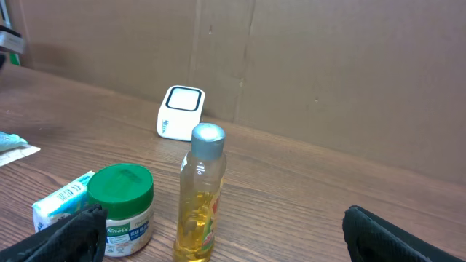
Shove the bottle located at (x=204, y=162) toward the jar: does it go right or left in this picture?
=> Left
In standard image coordinates, is the x value of the jar greater than half the image width?
=> No
